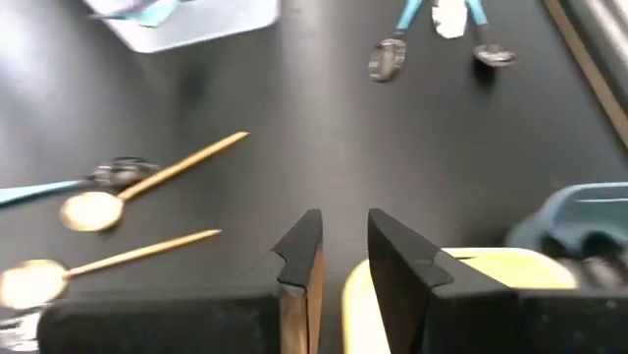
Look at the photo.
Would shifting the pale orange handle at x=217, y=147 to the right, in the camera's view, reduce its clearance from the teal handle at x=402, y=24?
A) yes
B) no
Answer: A) yes
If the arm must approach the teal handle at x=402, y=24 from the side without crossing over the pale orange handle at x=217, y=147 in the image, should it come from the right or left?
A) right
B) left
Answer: A) right
